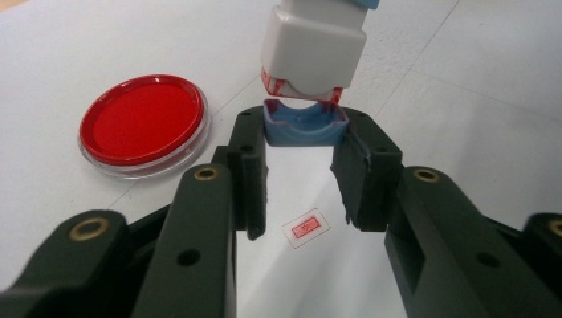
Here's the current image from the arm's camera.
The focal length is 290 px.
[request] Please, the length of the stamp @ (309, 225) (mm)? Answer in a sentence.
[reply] From one end to the other, the stamp @ (309, 225) is roughly 21 millimetres.
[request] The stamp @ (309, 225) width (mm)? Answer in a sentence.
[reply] The real-world width of the stamp @ (309, 225) is close to 13 millimetres.
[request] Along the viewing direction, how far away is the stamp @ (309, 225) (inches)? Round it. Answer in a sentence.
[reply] From the lens, the stamp @ (309, 225) is about 6 inches away.
